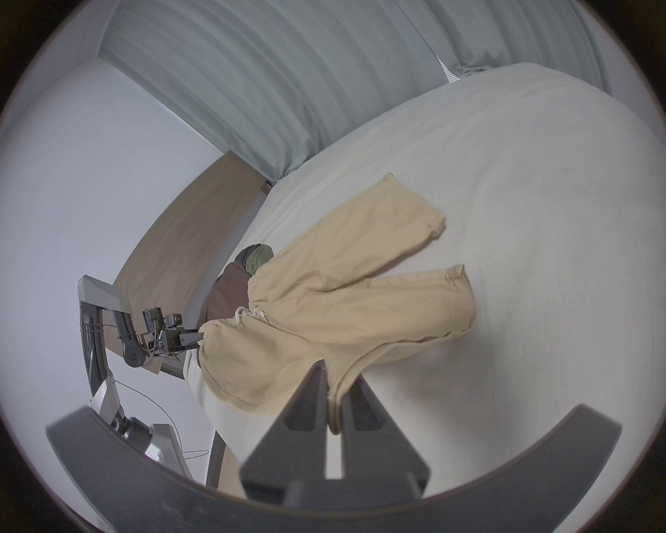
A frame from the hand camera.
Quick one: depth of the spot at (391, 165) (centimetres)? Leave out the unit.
41
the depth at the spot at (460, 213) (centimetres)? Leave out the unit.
22
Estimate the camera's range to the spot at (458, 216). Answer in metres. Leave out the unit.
0.22
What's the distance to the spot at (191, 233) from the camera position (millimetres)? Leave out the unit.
876
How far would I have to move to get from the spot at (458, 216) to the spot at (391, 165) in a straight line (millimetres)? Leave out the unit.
270
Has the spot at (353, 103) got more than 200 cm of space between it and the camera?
No.
